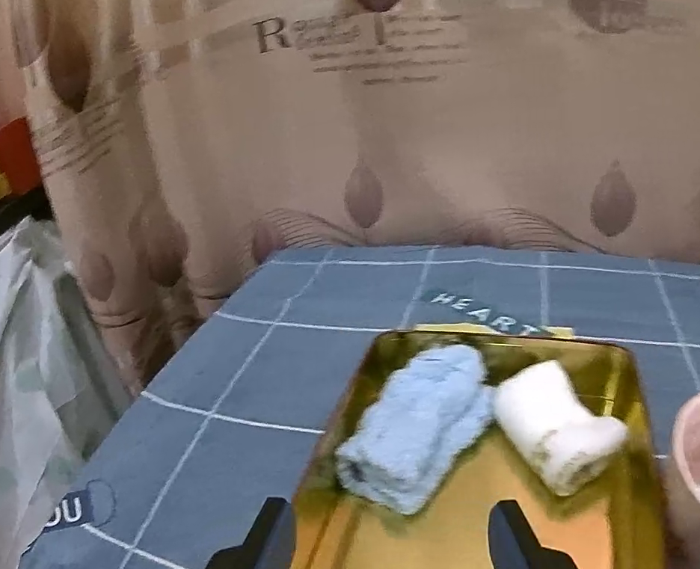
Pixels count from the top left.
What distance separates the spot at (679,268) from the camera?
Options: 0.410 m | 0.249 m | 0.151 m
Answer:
0.410 m
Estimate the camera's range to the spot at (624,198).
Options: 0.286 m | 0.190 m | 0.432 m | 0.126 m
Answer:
0.432 m
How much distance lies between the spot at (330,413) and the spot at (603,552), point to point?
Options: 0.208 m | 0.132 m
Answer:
0.208 m
